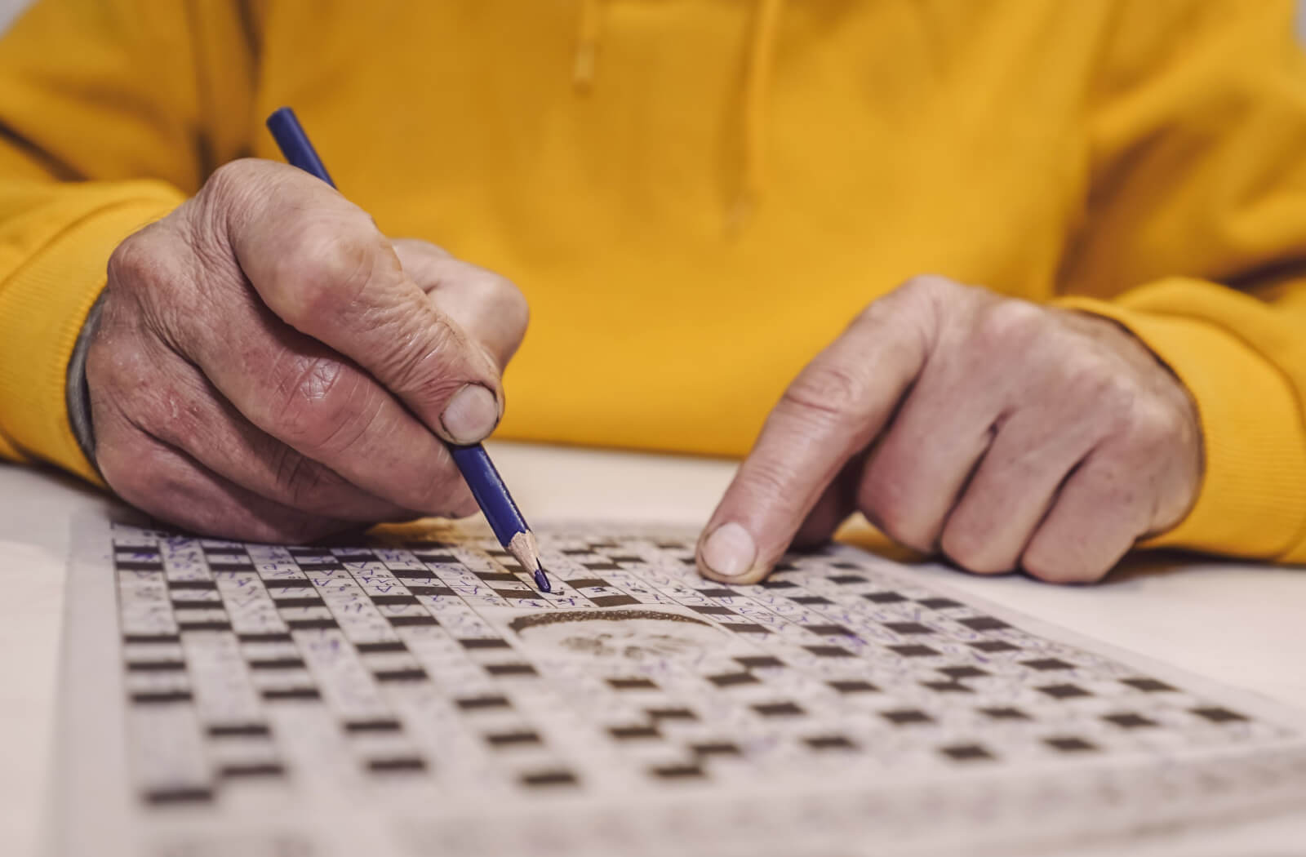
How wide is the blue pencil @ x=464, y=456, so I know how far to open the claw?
approximately 0.7 cm
